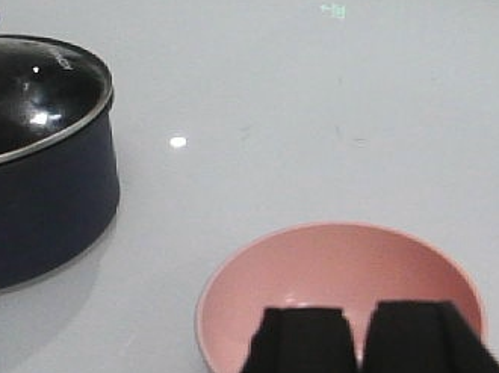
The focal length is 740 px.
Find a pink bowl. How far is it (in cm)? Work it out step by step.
Position in the image: (348, 266)
Edge pixels: (197, 320), (458, 268)
Span in the image = sqrt((458 - 197)^2 + (320 - 268)^2) = 266 px
Real span ≈ 13.5 cm
Depth = focal length * real span / span in the image = 740 * 13.5 / 266 = 37.6 cm
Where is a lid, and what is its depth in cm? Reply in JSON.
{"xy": [35, 91], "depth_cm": 44.3}
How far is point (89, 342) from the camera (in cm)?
40.4
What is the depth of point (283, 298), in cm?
39.7
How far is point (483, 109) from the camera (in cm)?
64.6
